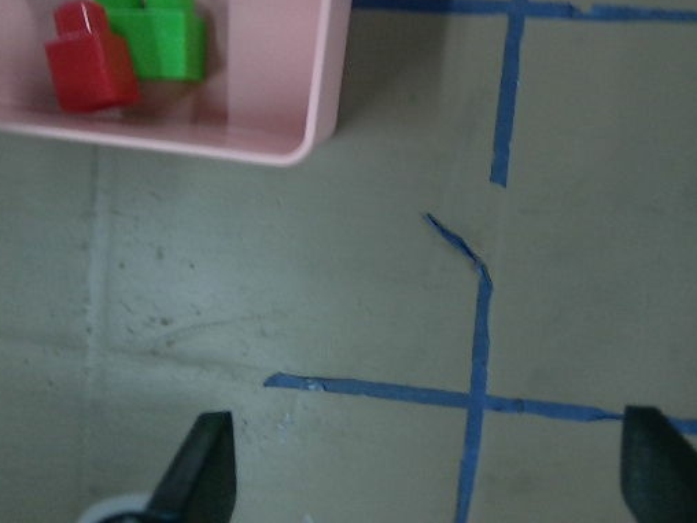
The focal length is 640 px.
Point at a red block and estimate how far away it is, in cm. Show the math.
Location: (91, 72)
Opposite edges: (76, 0), (101, 110)
Size in pixels = √((101 − 76)² + (110 − 0)²) = 113 px
Actual size ≈ 6.0 cm
Distance = focal length × actual size ÷ size in pixels = 640 × 6.0 ÷ 113 = 34.0 cm
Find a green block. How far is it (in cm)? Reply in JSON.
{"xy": [162, 30], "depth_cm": 35.6}
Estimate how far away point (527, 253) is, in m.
0.379
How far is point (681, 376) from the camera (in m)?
0.376
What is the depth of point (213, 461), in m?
0.129
